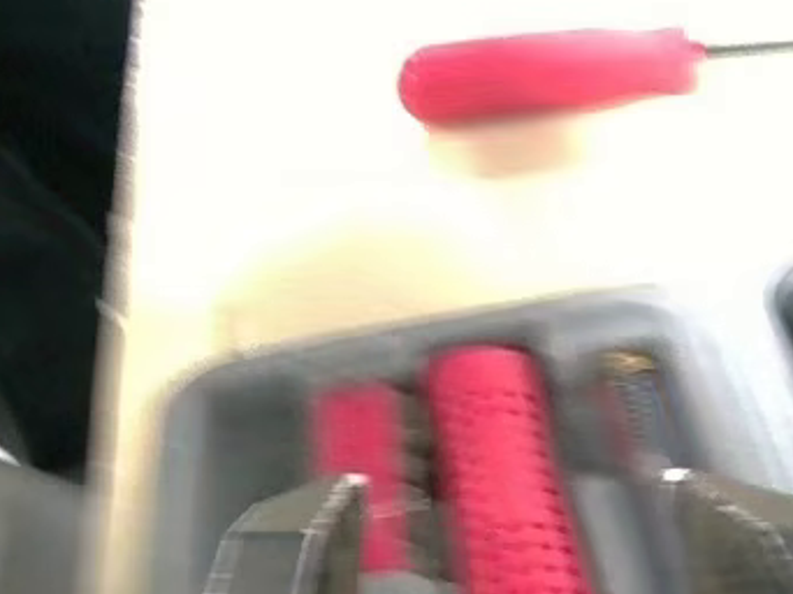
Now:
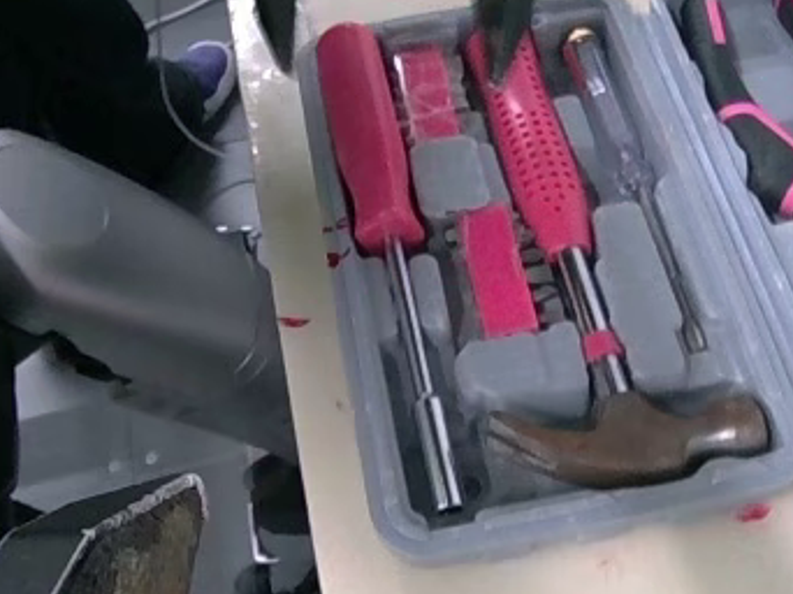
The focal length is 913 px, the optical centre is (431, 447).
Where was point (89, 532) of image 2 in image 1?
on the gripper
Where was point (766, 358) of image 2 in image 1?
out of view
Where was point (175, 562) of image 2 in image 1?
on the gripper
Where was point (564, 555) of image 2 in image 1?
out of view
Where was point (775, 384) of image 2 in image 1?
out of view
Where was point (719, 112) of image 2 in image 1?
out of view
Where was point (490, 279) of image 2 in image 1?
out of view
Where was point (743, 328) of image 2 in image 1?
out of view
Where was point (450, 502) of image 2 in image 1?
out of view
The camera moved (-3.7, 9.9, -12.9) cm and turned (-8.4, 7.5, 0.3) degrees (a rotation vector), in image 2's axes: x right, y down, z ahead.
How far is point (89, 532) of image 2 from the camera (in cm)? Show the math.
Same point in image 1: it moves with the camera, so can't triangulate
Estimated depth: about 7.3 cm
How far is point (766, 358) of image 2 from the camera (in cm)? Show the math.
Same point in image 1: out of view, so can't triangulate
Estimated depth: about 25.2 cm
